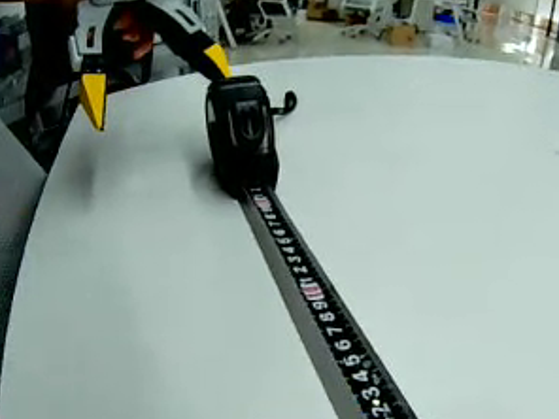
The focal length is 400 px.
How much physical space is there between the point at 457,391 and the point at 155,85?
642mm

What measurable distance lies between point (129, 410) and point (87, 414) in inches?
0.95

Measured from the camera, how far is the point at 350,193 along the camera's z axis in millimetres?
315

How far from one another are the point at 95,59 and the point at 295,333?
0.279m

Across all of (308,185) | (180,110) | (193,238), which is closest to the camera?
(193,238)

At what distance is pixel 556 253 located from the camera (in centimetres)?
23.8

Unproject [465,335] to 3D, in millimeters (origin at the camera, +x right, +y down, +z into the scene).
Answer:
(100, 66, 191)

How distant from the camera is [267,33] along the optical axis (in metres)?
4.304

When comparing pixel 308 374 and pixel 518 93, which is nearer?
pixel 308 374

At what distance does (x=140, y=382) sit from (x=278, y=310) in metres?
0.086

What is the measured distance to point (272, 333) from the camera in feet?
0.673

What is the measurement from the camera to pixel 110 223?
1.003 ft

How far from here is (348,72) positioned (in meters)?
0.621

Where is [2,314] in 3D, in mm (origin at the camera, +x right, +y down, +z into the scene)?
(-227, 73, 260)

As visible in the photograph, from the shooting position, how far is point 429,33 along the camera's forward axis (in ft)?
13.967

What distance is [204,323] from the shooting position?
21.3cm

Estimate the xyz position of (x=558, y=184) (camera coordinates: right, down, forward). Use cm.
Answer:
(26.5, -3.5, 31.9)

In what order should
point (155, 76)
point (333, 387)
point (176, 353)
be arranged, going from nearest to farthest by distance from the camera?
point (333, 387), point (176, 353), point (155, 76)

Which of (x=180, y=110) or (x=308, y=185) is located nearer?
(x=308, y=185)

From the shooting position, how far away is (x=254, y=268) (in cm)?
24.9

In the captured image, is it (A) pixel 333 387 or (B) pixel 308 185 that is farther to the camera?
(B) pixel 308 185

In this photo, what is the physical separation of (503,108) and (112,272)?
52.5cm

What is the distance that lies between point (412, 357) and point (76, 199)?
317 millimetres
